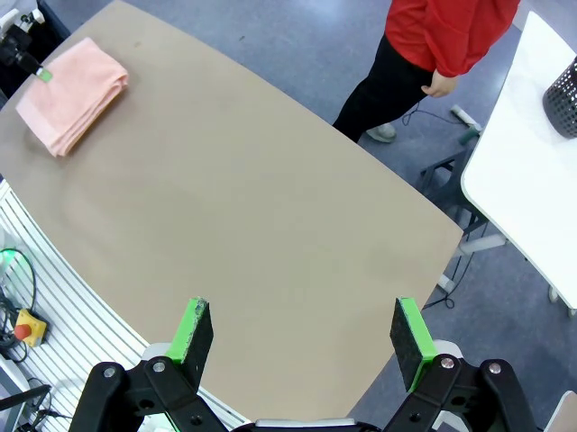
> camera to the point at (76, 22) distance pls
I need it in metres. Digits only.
1.72
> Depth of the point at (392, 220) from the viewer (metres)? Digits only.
0.67
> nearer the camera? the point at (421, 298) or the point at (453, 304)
point at (421, 298)
